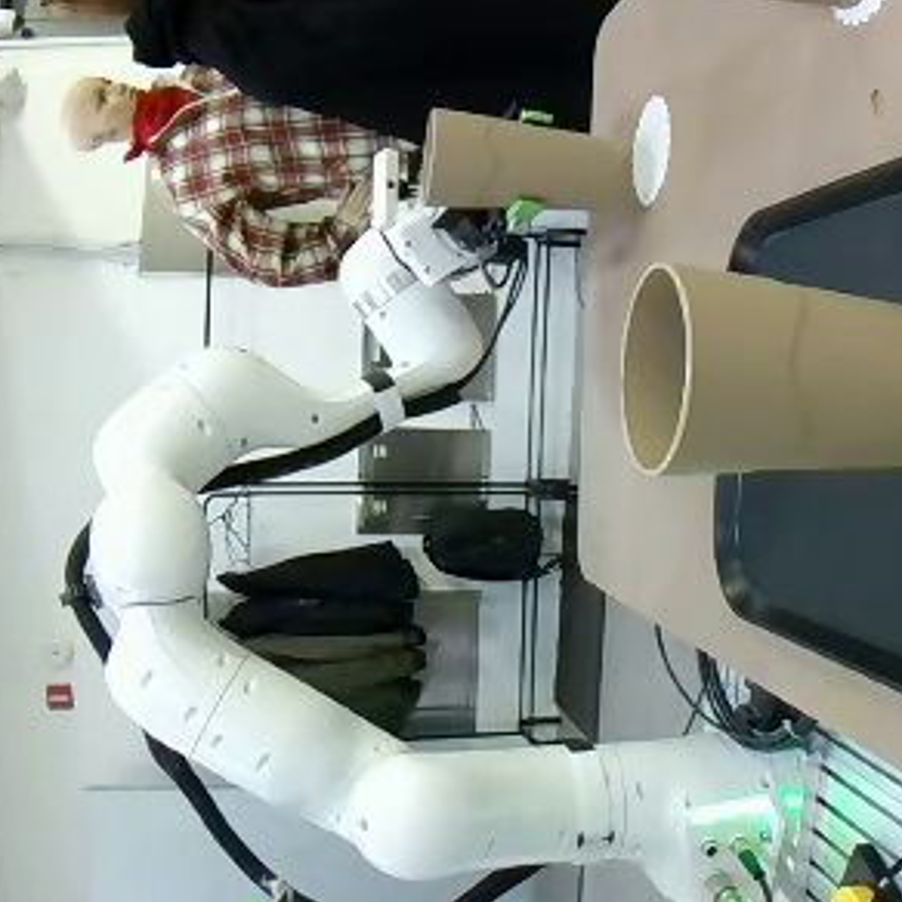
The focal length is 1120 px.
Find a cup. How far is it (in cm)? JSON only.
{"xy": [746, 369], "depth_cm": 40.6}
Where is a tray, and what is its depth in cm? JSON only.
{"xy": [891, 569], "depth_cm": 56.4}
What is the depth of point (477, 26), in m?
1.689
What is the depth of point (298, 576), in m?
3.965
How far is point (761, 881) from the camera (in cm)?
96.1
